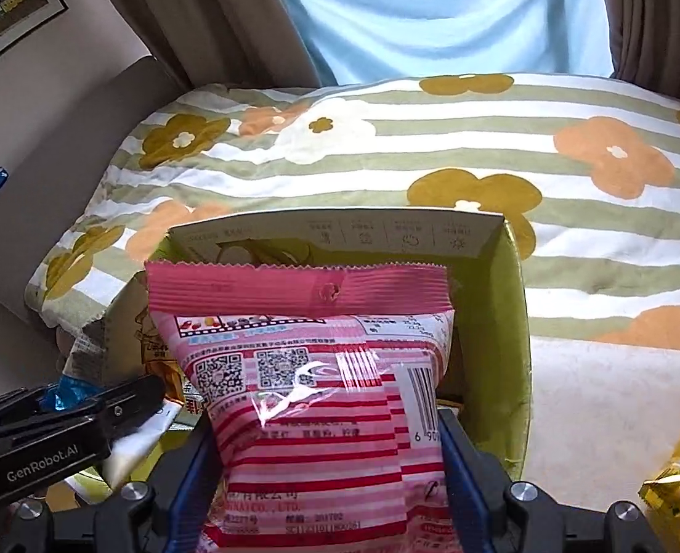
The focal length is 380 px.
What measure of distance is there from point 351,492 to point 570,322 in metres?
0.496

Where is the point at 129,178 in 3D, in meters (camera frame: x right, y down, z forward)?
(-0.648, -0.323, 1.022)

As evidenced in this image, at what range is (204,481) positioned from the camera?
7.8 centimetres

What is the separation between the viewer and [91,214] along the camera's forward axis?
957 mm

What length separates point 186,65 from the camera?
122.6 centimetres

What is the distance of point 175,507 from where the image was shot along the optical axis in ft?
0.204

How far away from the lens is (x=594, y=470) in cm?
20.9

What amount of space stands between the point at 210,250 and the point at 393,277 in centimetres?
26.7

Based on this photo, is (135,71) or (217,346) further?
(135,71)

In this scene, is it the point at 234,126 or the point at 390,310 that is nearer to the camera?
the point at 390,310

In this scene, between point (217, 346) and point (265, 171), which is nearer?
point (217, 346)

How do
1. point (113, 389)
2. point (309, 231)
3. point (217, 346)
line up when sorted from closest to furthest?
1. point (217, 346)
2. point (113, 389)
3. point (309, 231)

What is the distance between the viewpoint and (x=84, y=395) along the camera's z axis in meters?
0.163

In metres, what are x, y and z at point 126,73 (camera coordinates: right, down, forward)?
(-0.789, -0.800, 1.122)

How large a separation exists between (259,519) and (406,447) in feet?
0.130

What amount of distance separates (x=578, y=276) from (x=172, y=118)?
1259 millimetres

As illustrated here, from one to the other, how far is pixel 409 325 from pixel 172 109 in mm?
1370

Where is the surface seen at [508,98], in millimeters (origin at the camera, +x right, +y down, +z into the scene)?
(425, -460, 818)

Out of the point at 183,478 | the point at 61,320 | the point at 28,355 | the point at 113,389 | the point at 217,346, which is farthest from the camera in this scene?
the point at 28,355

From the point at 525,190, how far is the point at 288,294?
26.34 inches

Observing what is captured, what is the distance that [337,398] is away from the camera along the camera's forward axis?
8.6 centimetres

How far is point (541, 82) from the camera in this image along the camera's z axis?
817mm

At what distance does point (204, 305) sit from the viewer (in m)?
0.107
